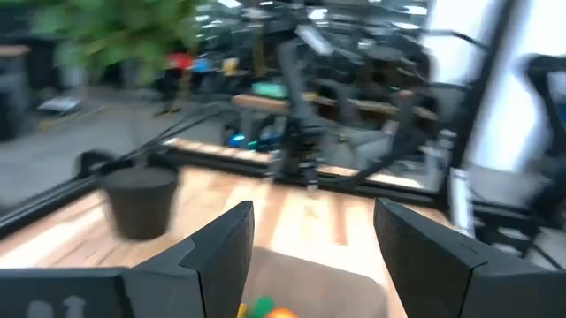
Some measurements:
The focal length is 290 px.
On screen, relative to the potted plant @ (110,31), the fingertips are lower.
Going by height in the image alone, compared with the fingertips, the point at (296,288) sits lower.
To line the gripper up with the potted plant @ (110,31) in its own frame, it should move 19.7 centimeters to the left and 8.3 centimeters up.
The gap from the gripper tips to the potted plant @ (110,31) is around 31.7 centimeters.
